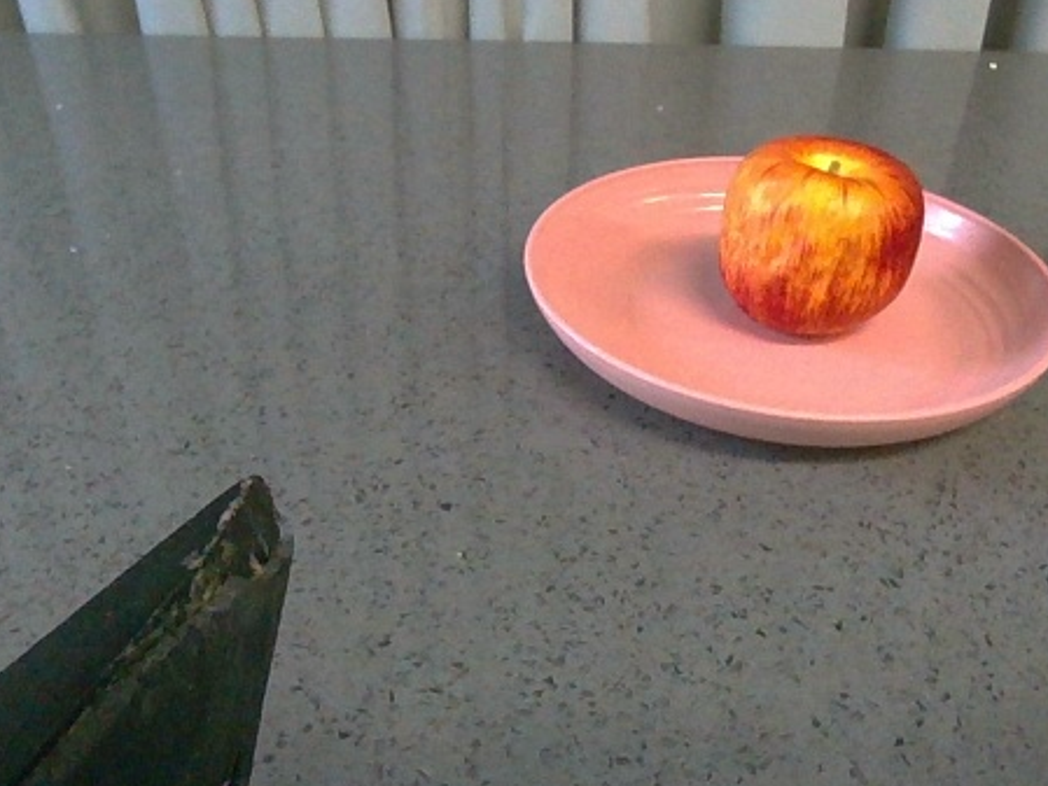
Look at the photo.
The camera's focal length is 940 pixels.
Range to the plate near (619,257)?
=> About 0.382m.
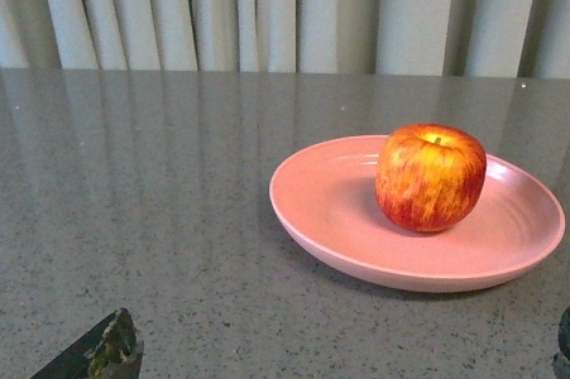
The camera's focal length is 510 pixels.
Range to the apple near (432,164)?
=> About 0.299m.
